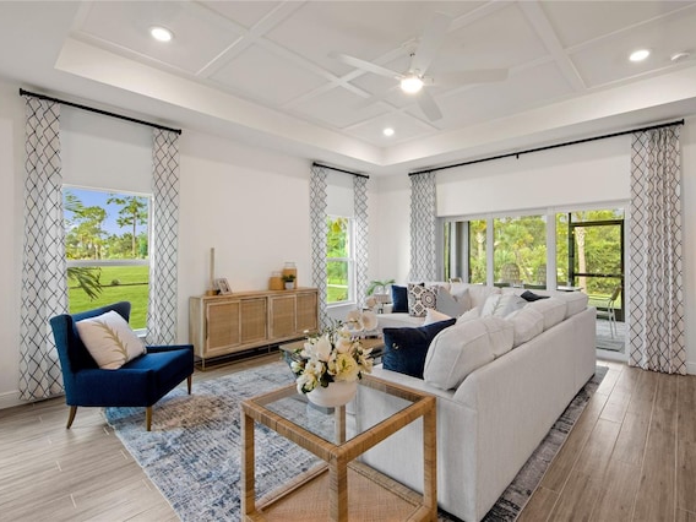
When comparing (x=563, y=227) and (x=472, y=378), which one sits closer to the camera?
(x=472, y=378)

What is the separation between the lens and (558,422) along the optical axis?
2.76 m

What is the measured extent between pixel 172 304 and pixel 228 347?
0.80m

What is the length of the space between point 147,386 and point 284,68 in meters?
2.97

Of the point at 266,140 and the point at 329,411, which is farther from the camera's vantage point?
the point at 266,140

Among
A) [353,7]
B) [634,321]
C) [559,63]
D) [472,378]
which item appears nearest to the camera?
[472,378]

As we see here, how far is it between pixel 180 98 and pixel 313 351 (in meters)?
3.26

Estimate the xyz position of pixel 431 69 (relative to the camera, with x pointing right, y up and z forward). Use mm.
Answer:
(808, 1838, 3481)

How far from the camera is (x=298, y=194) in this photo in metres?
5.54

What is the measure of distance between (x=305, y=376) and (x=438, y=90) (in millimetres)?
3467

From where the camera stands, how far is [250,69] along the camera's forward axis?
11.5ft

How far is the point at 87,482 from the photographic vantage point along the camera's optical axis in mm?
2149

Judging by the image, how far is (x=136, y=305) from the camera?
4145mm

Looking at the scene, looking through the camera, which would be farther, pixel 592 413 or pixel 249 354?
pixel 249 354

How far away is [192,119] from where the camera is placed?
406 cm

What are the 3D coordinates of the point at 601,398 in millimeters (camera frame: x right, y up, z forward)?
(2280, -1240, 3232)

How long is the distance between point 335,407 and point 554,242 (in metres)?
4.35

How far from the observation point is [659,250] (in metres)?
3.96

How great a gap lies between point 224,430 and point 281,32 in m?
3.11

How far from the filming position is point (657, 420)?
9.12ft

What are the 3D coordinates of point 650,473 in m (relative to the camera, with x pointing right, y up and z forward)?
(1.79, -1.26, 2.12)

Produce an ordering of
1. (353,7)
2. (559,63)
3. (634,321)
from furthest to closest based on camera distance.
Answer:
(634,321) → (559,63) → (353,7)

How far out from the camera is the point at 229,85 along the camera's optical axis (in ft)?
12.6
